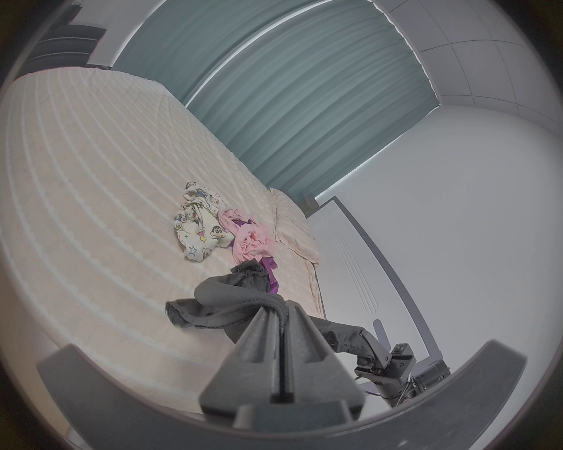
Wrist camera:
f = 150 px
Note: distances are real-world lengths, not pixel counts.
* **direct distance the spot at pixel (387,227)–the spot at pixel (260,243):** 809 mm
* **the spot at pixel (260,243) depth from viewpoint:** 607 mm
* **distance camera to the spot at pixel (215,93):** 1168 mm
* **the spot at pixel (198,202) z distance from camera:** 470 mm
* **the spot at pixel (387,227) depth estimate:** 856 mm
* **more remote of the spot at pixel (274,120) and the spot at pixel (379,312):** The spot at pixel (274,120)
* **camera range to the spot at pixel (317,118):** 1345 mm
